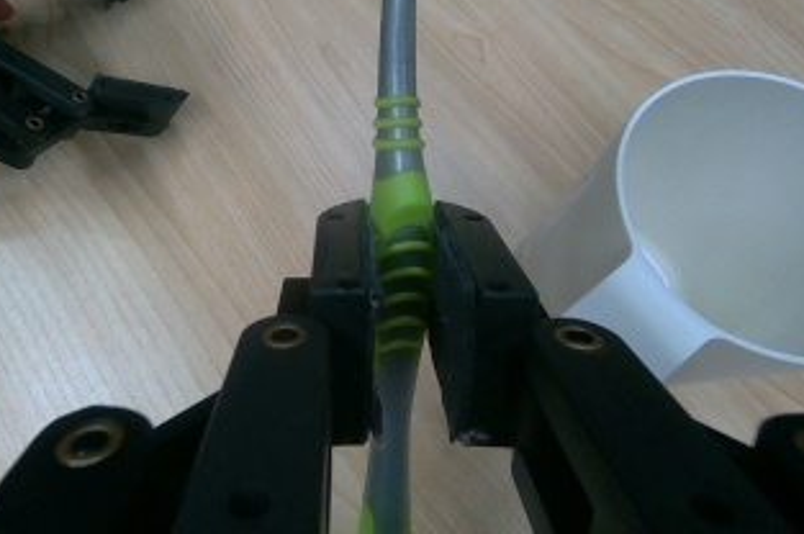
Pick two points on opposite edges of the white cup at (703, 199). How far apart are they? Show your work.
Physical size ≈ 7.9 cm
Edge pixels: (703, 73), (703, 378)
Size in the image = 378 - 73 = 305 px
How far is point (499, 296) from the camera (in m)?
0.07
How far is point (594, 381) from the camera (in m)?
0.06
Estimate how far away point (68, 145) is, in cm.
24.1
